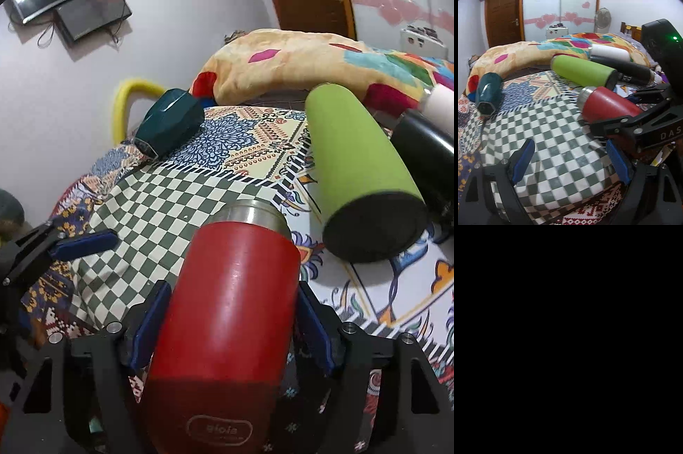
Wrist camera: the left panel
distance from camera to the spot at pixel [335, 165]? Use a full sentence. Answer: From where the picture was taken, the spot at pixel [335, 165] is about 4.1 inches away.
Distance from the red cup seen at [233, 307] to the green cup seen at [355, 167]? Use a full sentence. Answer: From the green cup seen at [355, 167] to the red cup seen at [233, 307] it is 3.4 inches.
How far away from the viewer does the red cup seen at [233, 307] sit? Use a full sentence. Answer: The red cup seen at [233, 307] has a depth from the camera of 3.0 inches.
